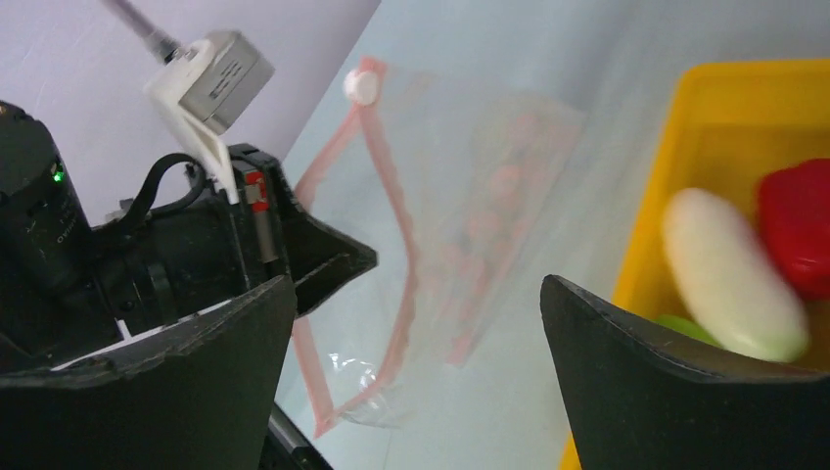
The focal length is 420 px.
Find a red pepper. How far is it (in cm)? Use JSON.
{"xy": [794, 190], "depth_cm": 27.3}
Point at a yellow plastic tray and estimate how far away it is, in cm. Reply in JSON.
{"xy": [748, 126], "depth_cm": 34.3}
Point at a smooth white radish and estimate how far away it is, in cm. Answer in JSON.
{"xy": [742, 303], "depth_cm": 26.4}
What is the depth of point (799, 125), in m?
0.325
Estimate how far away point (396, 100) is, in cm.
59.6
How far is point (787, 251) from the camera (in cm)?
26.2
